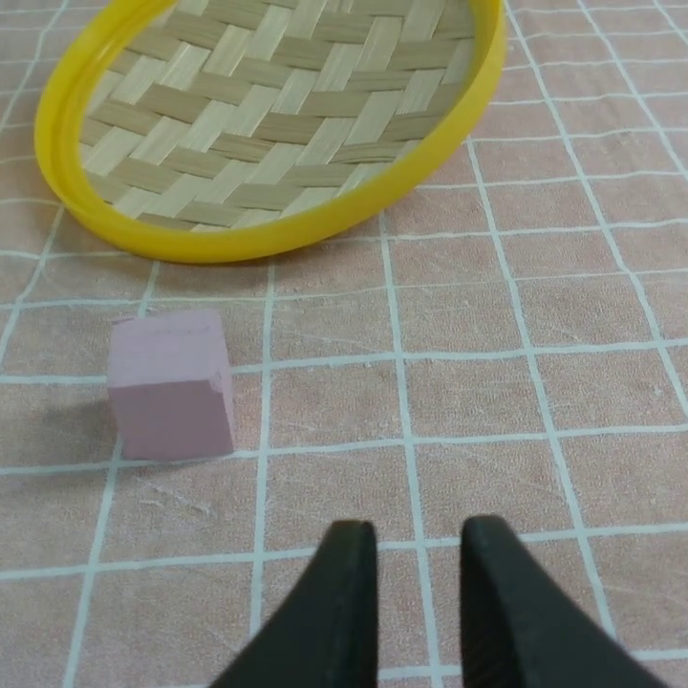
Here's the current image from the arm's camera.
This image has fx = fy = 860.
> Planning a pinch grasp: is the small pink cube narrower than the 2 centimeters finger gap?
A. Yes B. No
B
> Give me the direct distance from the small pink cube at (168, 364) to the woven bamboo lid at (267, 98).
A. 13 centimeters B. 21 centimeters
B
